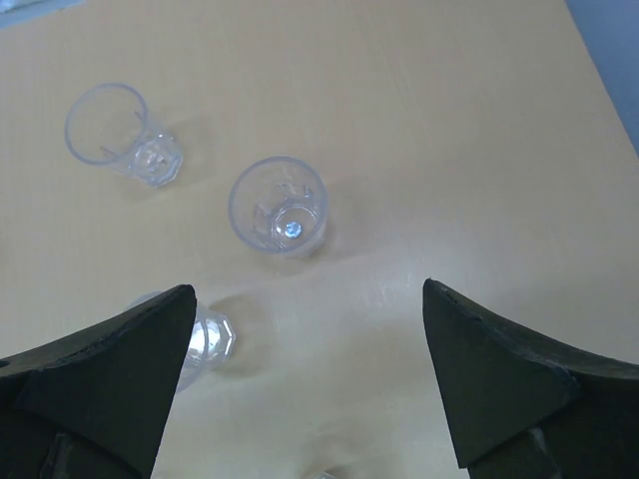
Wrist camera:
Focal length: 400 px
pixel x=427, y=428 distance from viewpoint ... 0.276m
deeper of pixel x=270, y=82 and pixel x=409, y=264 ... pixel x=270, y=82
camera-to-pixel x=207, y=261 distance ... 0.321m
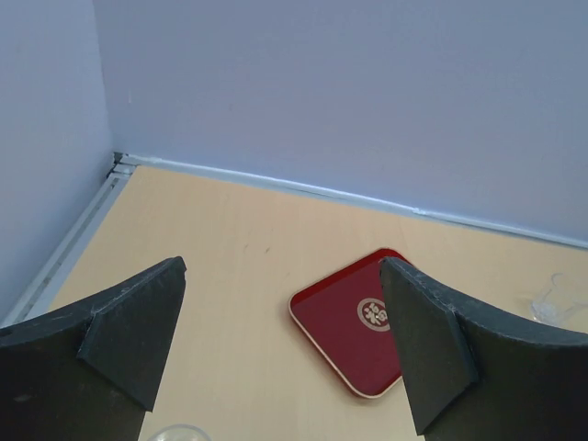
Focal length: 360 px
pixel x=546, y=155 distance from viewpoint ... 0.664m
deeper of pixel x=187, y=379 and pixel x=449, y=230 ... pixel x=449, y=230
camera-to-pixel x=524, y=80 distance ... 0.573m
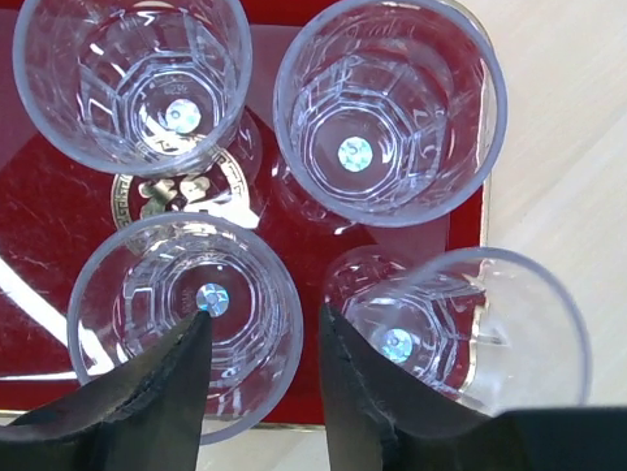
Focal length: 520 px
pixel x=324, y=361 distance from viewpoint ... 0.127m
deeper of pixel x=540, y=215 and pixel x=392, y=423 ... pixel x=540, y=215
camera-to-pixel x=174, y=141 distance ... 0.202m
